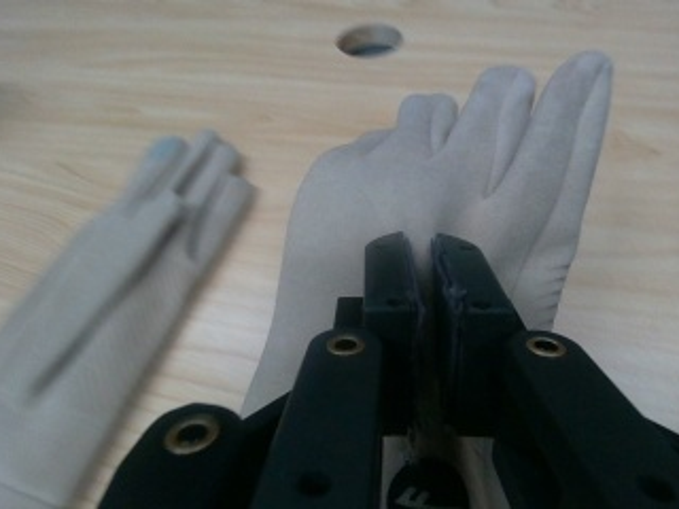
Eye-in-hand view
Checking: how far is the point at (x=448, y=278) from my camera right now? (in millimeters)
Roughly 87 millimeters.
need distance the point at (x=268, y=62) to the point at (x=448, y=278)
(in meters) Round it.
Roughly 0.31 meters.
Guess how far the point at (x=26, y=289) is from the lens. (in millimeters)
Roughly 241 millimeters.
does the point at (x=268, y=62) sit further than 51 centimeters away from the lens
No.
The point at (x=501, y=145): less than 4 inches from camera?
No.
